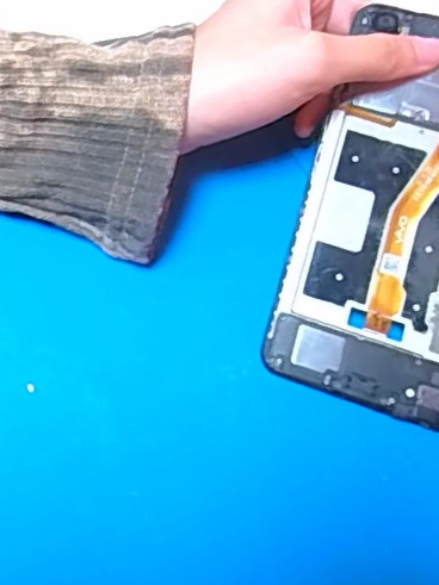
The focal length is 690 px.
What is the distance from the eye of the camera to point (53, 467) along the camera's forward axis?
0.852 ft

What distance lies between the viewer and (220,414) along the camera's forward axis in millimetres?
269

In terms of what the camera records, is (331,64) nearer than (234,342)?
Yes

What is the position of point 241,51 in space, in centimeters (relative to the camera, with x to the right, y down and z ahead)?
(0.8, -8.6, 23.9)

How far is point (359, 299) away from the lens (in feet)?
0.895

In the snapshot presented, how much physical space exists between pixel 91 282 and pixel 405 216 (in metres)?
0.123

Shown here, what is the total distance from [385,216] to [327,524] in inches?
4.34

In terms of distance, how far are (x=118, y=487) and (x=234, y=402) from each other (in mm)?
51

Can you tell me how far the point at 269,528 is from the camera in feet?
0.864

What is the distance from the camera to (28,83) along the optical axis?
24.0cm

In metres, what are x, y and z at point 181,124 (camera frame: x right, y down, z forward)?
(-0.013, -0.060, 0.240)

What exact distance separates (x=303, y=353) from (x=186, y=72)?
110mm

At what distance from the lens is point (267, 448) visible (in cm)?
26.7

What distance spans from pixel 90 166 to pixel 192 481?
118 millimetres

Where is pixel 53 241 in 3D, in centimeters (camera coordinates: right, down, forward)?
(-6.8, -2.1, 27.9)

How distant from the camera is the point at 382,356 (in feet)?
0.881

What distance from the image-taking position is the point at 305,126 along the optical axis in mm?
279

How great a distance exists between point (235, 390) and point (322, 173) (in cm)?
8.8

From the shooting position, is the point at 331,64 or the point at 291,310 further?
the point at 291,310

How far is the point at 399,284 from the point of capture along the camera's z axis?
0.273 meters

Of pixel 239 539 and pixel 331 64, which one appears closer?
pixel 331 64
